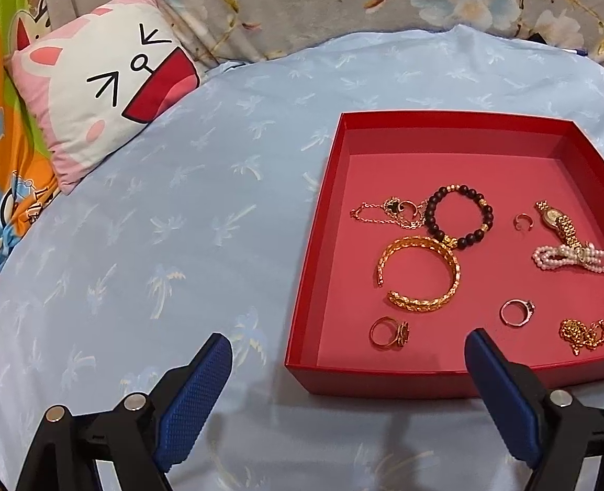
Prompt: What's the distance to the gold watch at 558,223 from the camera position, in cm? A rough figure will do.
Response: about 20cm

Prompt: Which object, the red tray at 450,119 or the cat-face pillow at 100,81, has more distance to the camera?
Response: the cat-face pillow

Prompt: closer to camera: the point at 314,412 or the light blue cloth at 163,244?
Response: the point at 314,412

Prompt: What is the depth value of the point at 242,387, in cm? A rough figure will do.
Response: about 19cm

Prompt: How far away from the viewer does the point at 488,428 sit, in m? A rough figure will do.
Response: about 0.13m

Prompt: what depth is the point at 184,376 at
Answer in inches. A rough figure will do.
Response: about 3in

